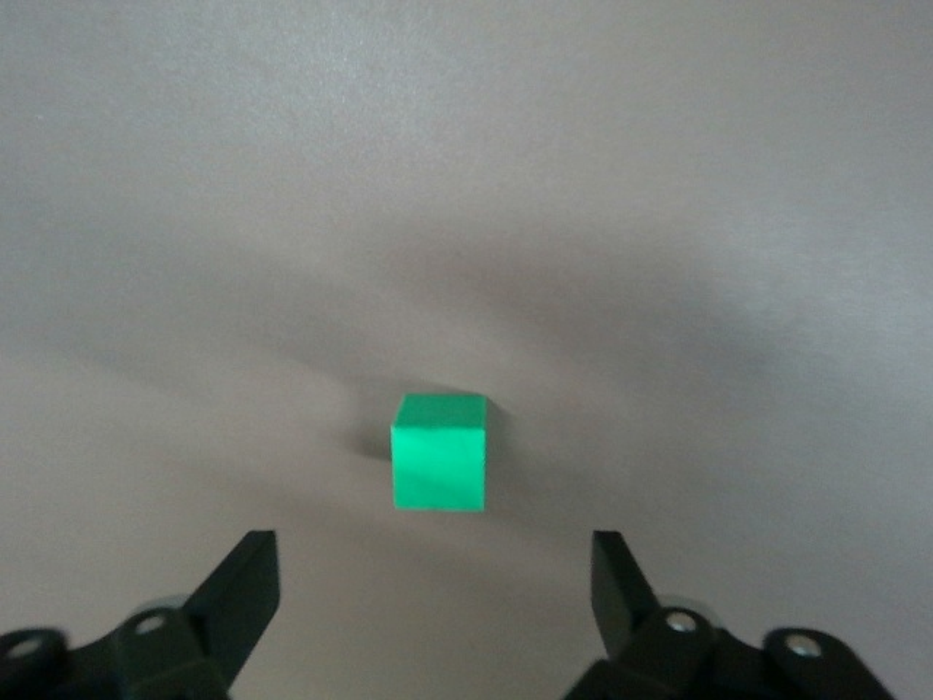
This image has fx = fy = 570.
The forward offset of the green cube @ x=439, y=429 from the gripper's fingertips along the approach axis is 0.042 m.
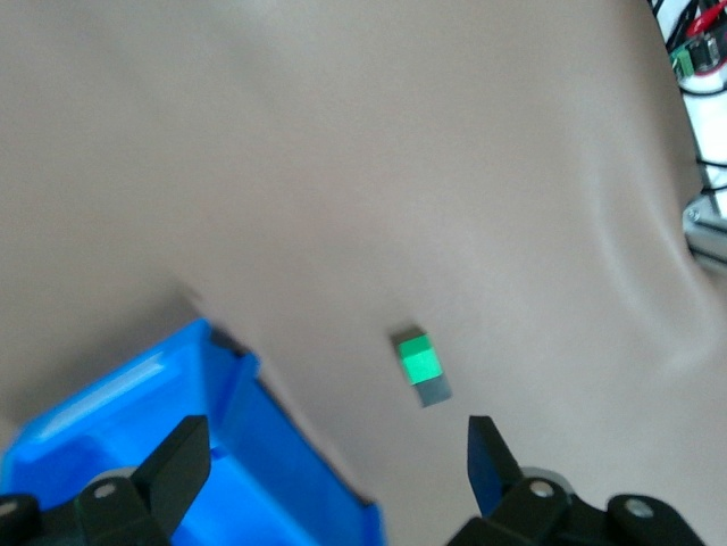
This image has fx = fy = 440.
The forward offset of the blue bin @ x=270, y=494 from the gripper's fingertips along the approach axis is 0.191 m.
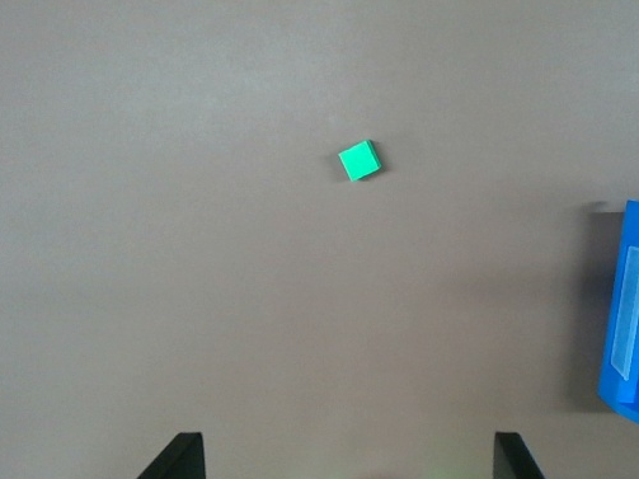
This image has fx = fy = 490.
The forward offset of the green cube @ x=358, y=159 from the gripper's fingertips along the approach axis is 0.406 m.
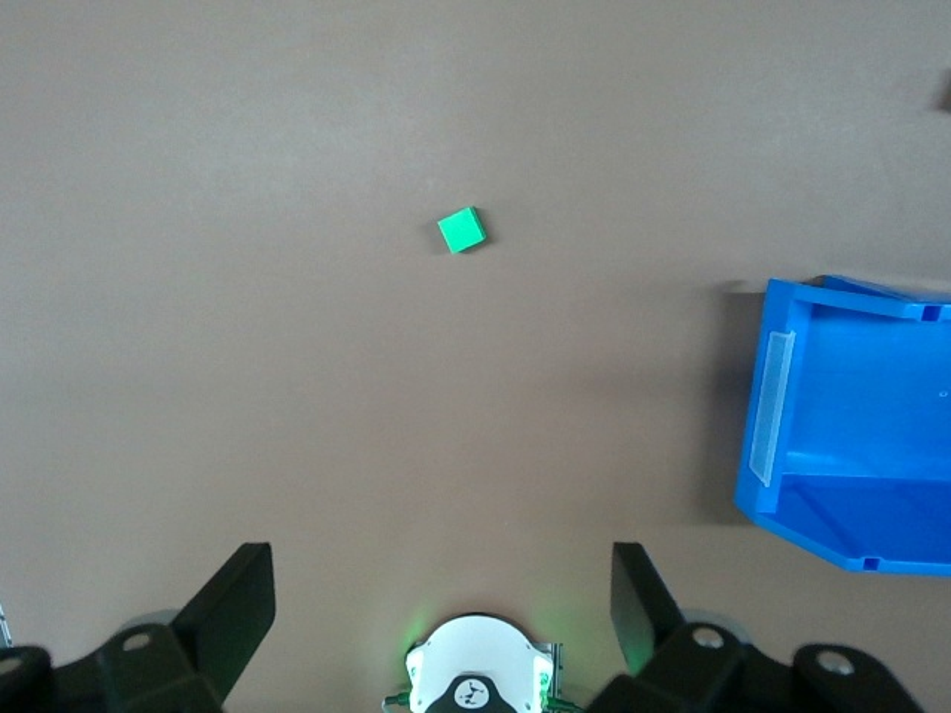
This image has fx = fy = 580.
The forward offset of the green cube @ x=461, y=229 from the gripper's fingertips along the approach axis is 0.417 m.
